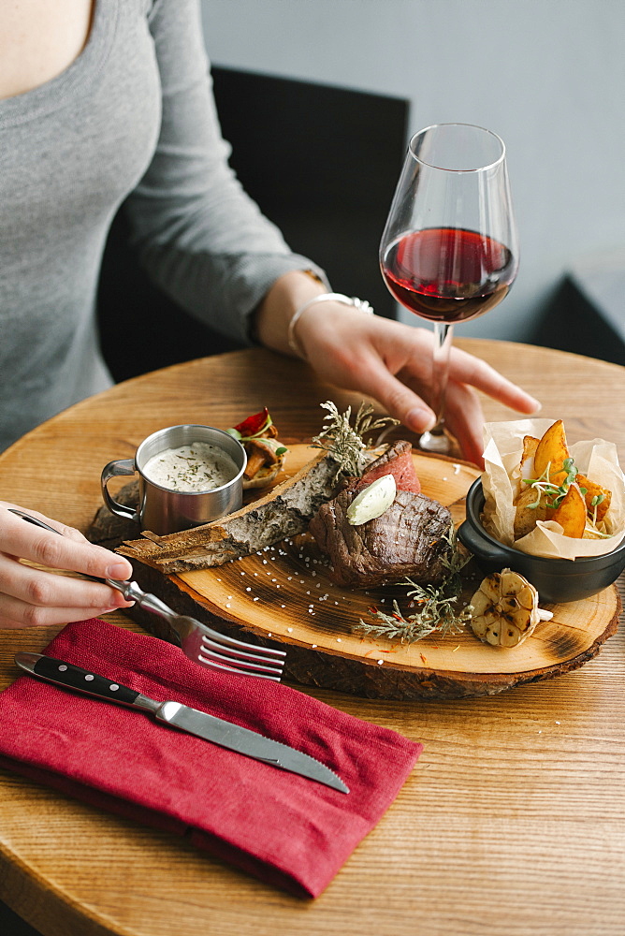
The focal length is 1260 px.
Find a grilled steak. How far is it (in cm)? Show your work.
Location: (385, 539)
Opposite edges: (313, 535), (446, 541)
Size in pixels = sqrt((446 - 313)**2 + (541 - 535)**2) = 133 px
Physical size ~ 8.2 cm
Distance = focal length * physical size / size in pixels = 1260 * 8.2 / 133 = 77.7 cm
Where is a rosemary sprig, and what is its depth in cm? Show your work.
Location: (427, 605)
Opposite edges: (370, 636), (470, 558)
Size in pixels = sqrt((470 - 370)**2 + (636 - 558)**2) = 127 px
Physical size ~ 7.6 cm
Distance = focal length * physical size / size in pixels = 1260 * 7.6 / 127 = 75.4 cm
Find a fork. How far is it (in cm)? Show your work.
Location: (195, 631)
Opposite edges: (7, 509), (277, 681)
Size in pixels = sqrt((277 - 7)**2 + (681 - 509)**2) = 320 px
Physical size ~ 18.5 cm
Distance = focal length * physical size / size in pixels = 1260 * 18.5 / 320 = 72.8 cm
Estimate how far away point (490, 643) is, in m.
0.742
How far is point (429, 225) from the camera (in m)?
0.837
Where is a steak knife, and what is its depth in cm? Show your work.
Location: (181, 717)
Opposite edges: (15, 655), (346, 787)
Size in pixels = sqrt((346 - 15)**2 + (787 - 655)**2) = 356 px
Physical size ~ 20.2 cm
Distance = focal length * physical size / size in pixels = 1260 * 20.2 / 356 = 71.5 cm
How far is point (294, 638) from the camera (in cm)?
74.2
